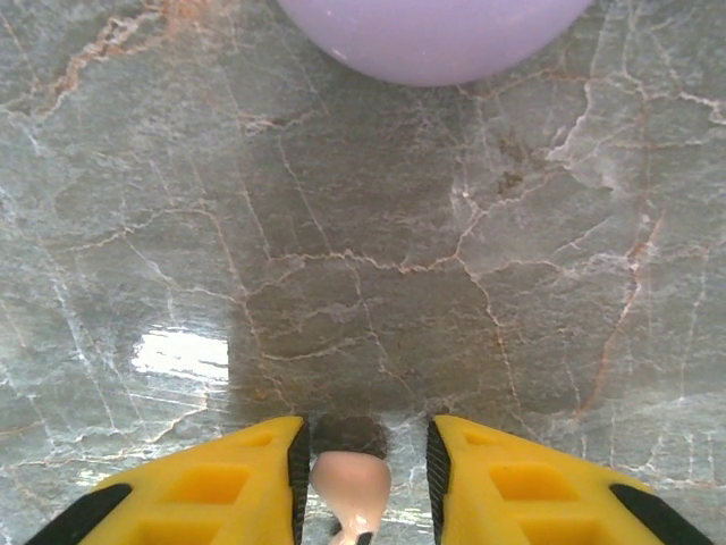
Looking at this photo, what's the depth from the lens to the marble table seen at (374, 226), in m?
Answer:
0.08 metres.
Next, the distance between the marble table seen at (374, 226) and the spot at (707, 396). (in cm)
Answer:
8 centimetres.
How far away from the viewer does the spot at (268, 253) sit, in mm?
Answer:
81 millimetres.
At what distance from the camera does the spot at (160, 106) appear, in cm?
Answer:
7 centimetres.
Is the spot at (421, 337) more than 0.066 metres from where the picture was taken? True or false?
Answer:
True.
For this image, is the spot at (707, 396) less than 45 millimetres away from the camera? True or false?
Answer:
False.
